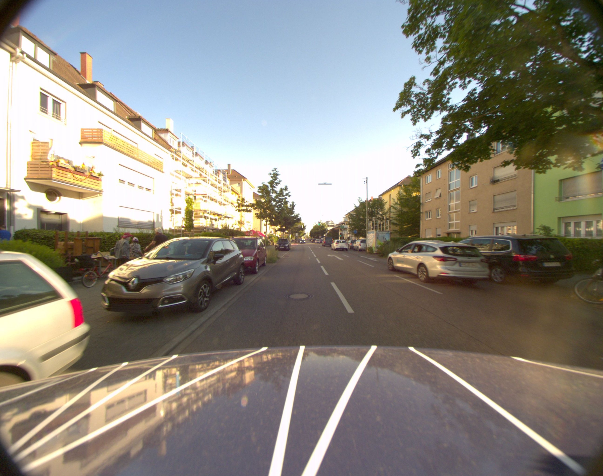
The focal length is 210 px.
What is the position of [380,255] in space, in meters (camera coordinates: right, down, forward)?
(6.77, 1.31, 18.55)

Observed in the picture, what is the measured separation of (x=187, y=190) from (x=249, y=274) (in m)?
22.4

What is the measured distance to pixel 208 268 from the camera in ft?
16.1

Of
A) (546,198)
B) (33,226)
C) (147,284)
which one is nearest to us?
(147,284)

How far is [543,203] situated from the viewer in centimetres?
1637

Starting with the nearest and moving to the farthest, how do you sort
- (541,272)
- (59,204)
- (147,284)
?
(147,284) < (541,272) < (59,204)

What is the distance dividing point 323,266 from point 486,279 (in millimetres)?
8518

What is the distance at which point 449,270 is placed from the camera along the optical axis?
6.18 meters

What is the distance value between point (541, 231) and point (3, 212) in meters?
29.6

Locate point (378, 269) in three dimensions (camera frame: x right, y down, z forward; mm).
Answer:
(4333, 1689, 12150)

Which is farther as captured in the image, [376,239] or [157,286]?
[376,239]

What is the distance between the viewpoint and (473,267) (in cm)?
589

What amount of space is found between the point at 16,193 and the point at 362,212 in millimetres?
41724

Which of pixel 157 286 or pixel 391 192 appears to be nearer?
pixel 157 286

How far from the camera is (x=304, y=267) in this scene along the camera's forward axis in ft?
41.9

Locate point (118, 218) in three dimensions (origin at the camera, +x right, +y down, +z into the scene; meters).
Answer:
(-12.93, -1.54, 14.91)

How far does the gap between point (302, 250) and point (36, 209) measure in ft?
71.8

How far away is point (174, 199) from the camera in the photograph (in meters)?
22.4

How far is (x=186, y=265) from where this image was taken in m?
4.51

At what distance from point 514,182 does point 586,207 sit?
5812mm

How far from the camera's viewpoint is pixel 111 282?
12.5 ft

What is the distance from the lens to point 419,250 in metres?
8.03

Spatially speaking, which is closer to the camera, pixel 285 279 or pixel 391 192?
pixel 285 279
